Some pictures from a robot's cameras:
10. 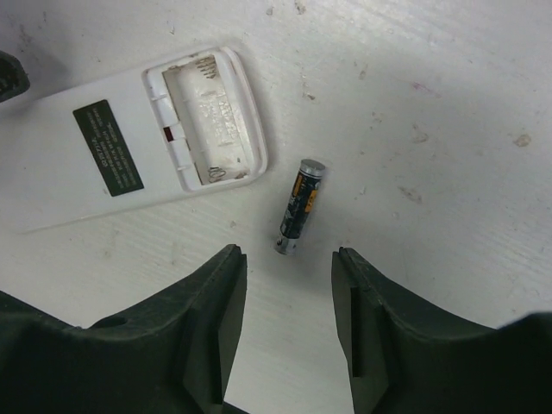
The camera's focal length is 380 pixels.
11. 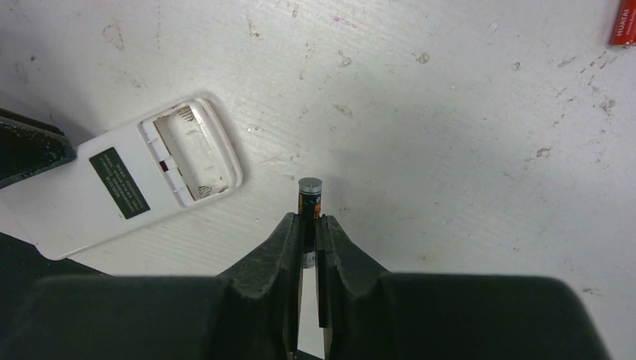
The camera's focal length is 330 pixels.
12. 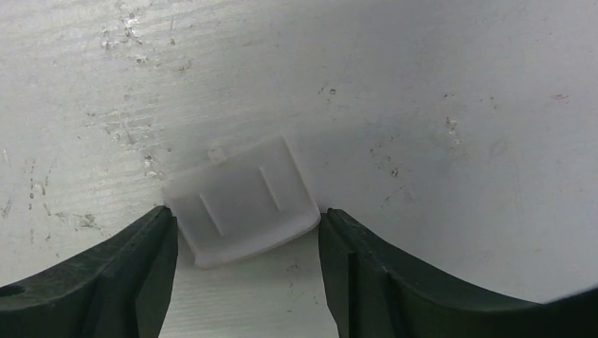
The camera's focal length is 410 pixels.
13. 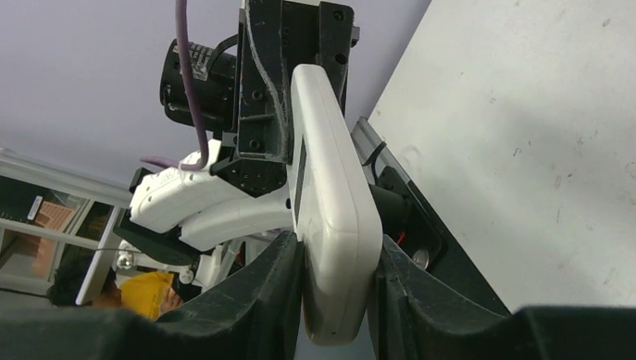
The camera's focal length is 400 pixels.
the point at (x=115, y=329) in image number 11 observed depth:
3.0 centimeters
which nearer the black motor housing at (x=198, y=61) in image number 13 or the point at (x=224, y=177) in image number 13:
the black motor housing at (x=198, y=61) in image number 13
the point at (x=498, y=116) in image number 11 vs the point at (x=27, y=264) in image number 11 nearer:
the point at (x=498, y=116) in image number 11
